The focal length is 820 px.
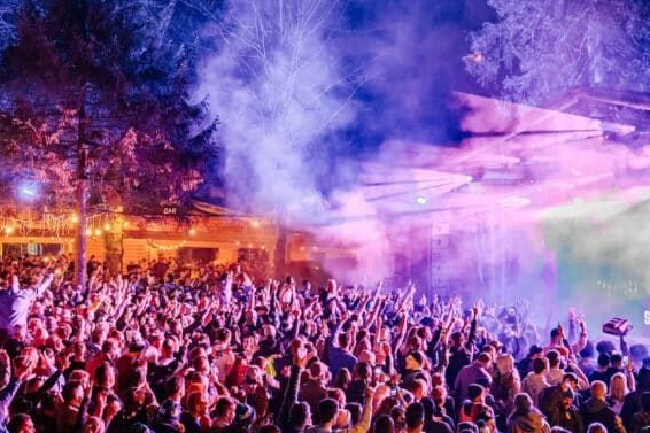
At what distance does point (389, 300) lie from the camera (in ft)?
56.4

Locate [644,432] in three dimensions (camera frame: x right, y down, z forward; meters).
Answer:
(2.58, 1.74, 6.96)

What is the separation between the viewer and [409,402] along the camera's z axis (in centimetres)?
718

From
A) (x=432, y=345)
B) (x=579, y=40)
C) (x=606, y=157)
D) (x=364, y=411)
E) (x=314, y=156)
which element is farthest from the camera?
(x=314, y=156)

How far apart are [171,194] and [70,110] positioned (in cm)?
367

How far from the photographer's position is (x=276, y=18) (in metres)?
26.0

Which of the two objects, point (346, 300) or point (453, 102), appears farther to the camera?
point (453, 102)

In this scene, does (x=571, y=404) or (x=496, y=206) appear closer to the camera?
(x=571, y=404)

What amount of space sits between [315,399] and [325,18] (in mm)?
20246

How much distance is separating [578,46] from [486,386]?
1477cm

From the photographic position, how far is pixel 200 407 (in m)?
6.88

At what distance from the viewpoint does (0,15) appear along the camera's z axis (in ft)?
99.4

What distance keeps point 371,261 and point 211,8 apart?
10.7 meters

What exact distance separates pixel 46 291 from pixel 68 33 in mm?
8025

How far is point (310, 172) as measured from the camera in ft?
86.7

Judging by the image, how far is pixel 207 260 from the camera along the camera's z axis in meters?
33.1

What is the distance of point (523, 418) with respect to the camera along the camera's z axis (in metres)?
7.16

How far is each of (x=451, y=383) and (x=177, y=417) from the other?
15.8ft

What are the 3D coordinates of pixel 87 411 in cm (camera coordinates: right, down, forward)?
(-184, 151, 644)

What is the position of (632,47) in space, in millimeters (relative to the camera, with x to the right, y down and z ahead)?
(7666, -4235, 20731)

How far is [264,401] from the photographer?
24.8 feet

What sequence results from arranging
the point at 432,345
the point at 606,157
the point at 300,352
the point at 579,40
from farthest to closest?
the point at 579,40, the point at 606,157, the point at 432,345, the point at 300,352

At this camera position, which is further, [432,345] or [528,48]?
[528,48]
